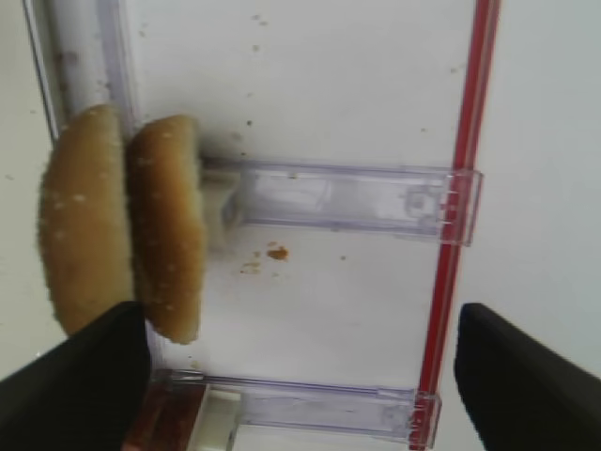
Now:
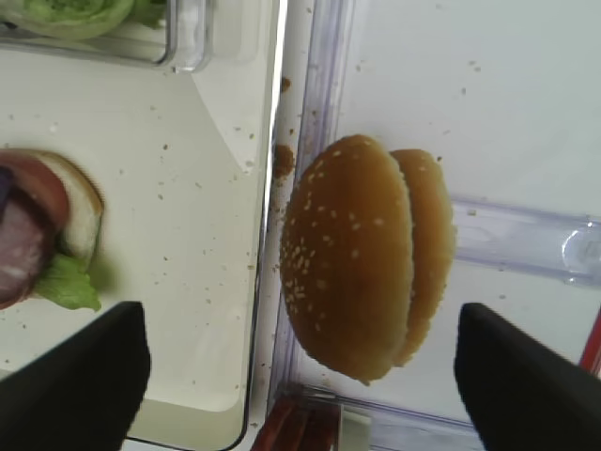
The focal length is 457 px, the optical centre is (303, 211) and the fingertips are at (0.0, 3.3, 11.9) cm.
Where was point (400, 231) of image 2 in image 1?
[107, 206]
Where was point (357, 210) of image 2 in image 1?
[62, 188]
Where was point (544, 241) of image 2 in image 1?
[368, 197]
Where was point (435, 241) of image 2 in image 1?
[180, 210]
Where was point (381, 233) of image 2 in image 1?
[84, 210]
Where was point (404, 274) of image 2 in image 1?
[116, 252]
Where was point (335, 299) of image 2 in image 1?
[57, 283]
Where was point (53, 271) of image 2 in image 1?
out of view
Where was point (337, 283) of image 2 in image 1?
[55, 266]
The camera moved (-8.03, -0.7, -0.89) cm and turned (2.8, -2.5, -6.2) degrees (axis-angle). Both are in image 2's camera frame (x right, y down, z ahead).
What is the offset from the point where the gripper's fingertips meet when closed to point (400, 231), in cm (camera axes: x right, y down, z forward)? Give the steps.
Same point in image 1: (107, 206)
Lens distortion: small
With the camera's turn undone = (107, 206) rotated by (-2.8, 2.5, 6.2) degrees = (131, 208)
Disparity in x = 131 − 400 = -269 px
Pixels from centre = 131 − 303 = -172 px
Depth = (focal length × move right − pixels from centre × move ahead) ÷ disparity = (457 × (-8.03) − (-172) × (-0.89)) ÷ (-269) = (-3669.71 − 153.08) ÷ (-269) = -3822.79 ÷ (-269) = 14.2 cm
Right of the camera = (x − centre x) × depth ÷ focal length = (400 − 303) × 14.2 ÷ 457 = 3.0 cm
Down from the camera = (y − centre y) × depth ÷ focal length = (231 − 211) × 14.2 ÷ 457 = 0.6 cm
From the fingertips = (right, down, depth) − fingertips = (3.0, 0.6, 14.2) − (0.0, 3.3, 11.9) = (3.0, -2.7, 2.3) cm
Between the fingers? no
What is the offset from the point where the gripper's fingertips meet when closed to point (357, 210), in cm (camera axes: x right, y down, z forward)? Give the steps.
Same point in image 1: (62, 188)
Lens distortion: small
With the camera's turn undone = (62, 188) rotated by (-2.8, 2.5, 6.2) degrees = (90, 186)
Disparity in x = 90 − 357 = -267 px
Pixels from centre = 90 − 303 = -213 px
Depth = (focal length × move right − pixels from centre × move ahead) ÷ disparity = (457 × (-8.03) − (-213) × (-0.89)) ÷ (-267) = (-3669.71 − 189.57) ÷ (-267) = -3859.28 ÷ (-267) = 14.5 cm
Right of the camera = (x − centre x) × depth ÷ focal length = (357 − 303) × 14.5 ÷ 457 = 1.7 cm
Down from the camera = (y − centre y) × depth ÷ focal length = (210 − 211) × 14.5 ÷ 457 = 0.0 cm
From the fingertips = (right, down, depth) − fingertips = (1.7, 0.0, 14.5) − (0.0, 3.3, 11.9) = (1.7, -3.3, 2.6) cm
Between the fingers? no
